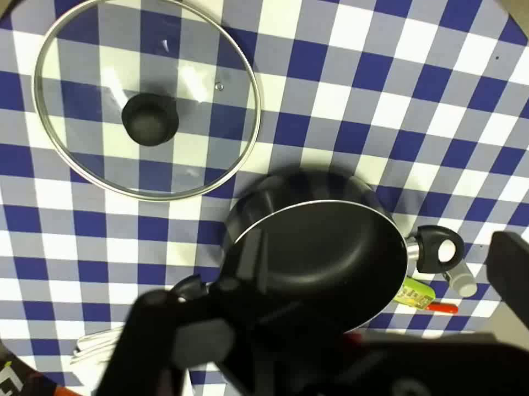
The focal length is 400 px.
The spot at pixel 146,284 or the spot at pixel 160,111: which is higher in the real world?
The spot at pixel 160,111
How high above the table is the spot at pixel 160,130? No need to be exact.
Around 65 mm
